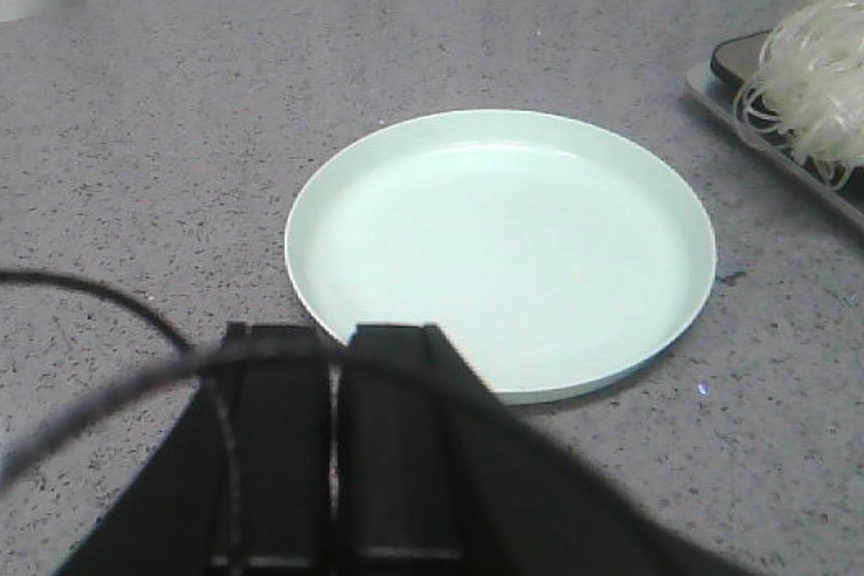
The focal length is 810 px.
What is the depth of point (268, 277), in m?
0.37
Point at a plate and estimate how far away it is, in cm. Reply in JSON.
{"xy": [530, 234], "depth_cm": 37.4}
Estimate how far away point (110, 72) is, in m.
0.55
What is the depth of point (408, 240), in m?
0.38
